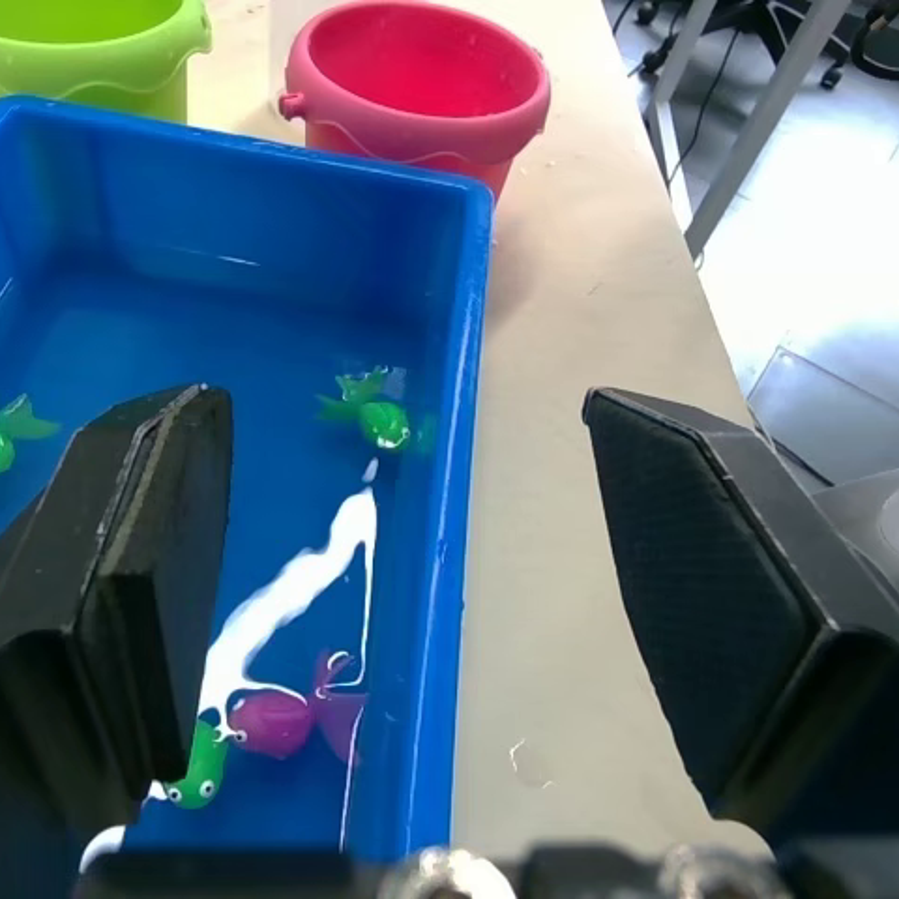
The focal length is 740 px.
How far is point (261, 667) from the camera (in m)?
0.212
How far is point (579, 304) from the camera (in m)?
0.385
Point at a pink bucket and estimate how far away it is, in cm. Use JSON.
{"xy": [412, 83], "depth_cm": 36.9}
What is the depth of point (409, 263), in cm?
29.4
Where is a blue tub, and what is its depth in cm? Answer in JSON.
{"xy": [88, 261], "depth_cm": 30.3}
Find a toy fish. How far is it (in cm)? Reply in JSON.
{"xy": [384, 422], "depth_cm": 26.5}
